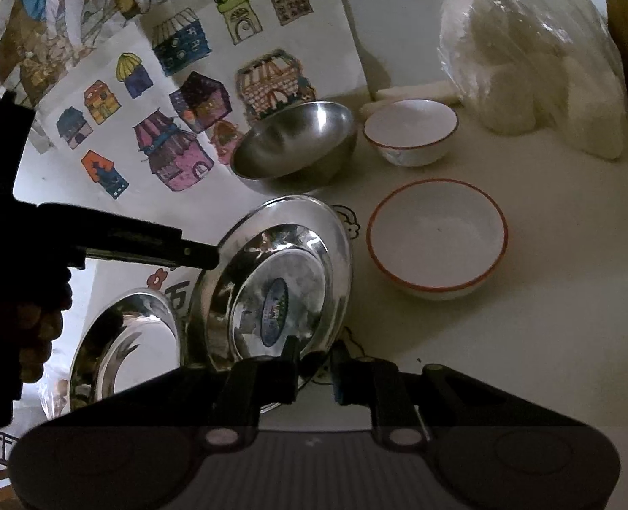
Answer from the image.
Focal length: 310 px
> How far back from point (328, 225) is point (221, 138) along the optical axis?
~17 centimeters
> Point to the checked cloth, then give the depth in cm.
Not in frame
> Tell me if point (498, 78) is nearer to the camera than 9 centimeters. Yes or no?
No
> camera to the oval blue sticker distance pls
~19 centimeters
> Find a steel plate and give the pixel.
(336, 248)
